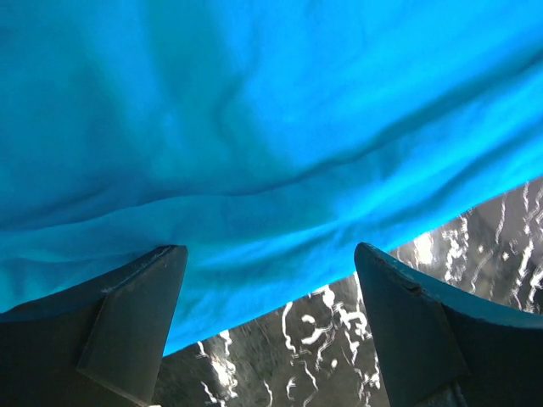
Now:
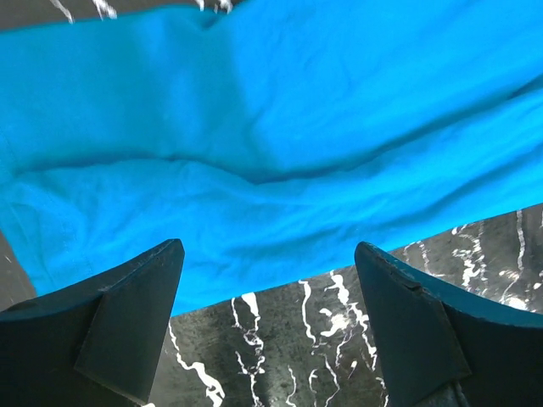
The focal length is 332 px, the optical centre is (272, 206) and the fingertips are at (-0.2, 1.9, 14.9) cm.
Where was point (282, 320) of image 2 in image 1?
[259, 337]
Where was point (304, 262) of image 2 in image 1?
[297, 280]
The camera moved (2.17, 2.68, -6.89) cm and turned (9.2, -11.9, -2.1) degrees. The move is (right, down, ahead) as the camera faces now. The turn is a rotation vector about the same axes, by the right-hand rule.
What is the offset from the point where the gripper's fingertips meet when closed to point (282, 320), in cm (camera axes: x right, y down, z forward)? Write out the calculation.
In image 1: (259, 337)
Lens distortion: small
With the camera's turn undone = (259, 337) rotated by (-9.2, 11.9, 2.1) degrees = (324, 406)
Disparity in y = 406 - 320 = 86 px
Pixels from centre = 406 - 206 = 200 px
Depth = (focal length * move down - pixels from centre * move ahead) / disparity = (332 * 2.68 - 200 * (-6.89)) / 86 = (889.76 - (-1378)) / 86 = 2267.76 / 86 = 26.4 cm
Right of the camera = (x - centre x) * depth / focal length = (282 - 272) * 26.4 / 332 = 0.8 cm
Down from the camera = (y - centre y) * depth / focal length = (320 - 206) * 26.4 / 332 = 9.1 cm
Offset = (right, down, depth) - fingertips = (0.8, 9.1, 26.4) - (-0.2, 1.9, 14.9) = (1.0, 7.2, 11.5) cm
Would the fingertips close on that exact spot? no
